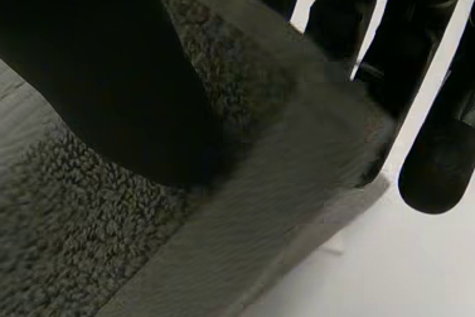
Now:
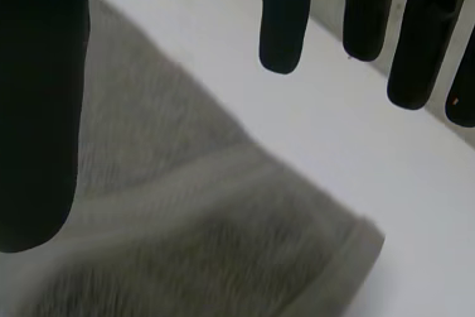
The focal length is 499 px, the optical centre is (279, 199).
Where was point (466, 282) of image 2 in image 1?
out of view
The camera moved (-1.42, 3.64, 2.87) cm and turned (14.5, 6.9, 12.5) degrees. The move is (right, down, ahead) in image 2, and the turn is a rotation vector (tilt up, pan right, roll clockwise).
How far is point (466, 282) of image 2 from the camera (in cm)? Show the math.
Match in image 1: out of view, so can't triangulate
Estimated depth ≈ 33.2 cm
